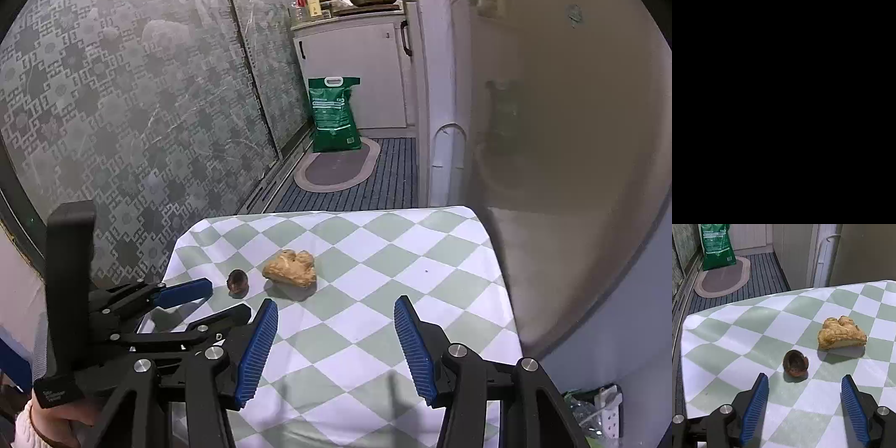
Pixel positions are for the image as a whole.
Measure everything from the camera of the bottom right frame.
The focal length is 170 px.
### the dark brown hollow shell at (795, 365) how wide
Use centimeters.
~2.0 centimeters.

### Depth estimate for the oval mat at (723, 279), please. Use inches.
~38.2 inches.

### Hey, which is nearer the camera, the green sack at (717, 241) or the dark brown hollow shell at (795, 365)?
The dark brown hollow shell.

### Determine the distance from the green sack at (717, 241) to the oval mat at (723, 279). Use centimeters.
~31.3 centimeters.

